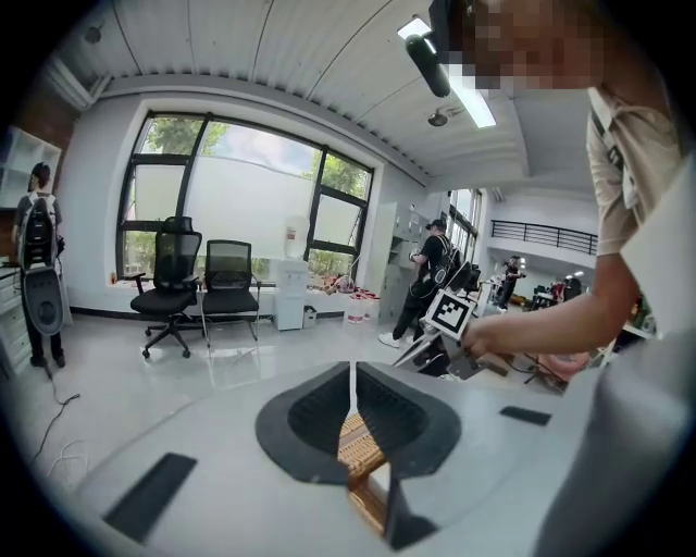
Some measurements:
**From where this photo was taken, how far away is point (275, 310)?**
1.85 meters

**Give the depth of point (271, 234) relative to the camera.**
2.06 meters

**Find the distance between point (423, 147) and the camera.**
2.03 meters

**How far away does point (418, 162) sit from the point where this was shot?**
2.48 meters

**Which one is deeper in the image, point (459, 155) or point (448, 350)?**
point (459, 155)

